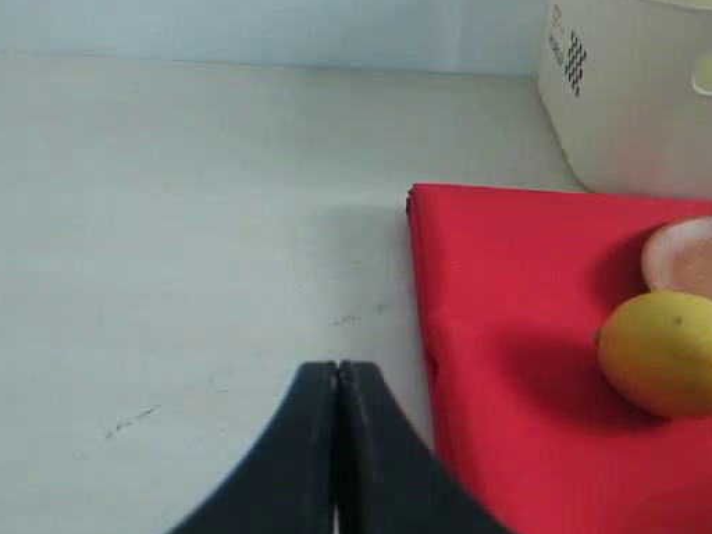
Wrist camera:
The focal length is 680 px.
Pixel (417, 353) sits 37.2 centimetres from the camera.
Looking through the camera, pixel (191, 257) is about 42.6 centimetres away.
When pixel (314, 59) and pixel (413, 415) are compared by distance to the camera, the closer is pixel (413, 415).
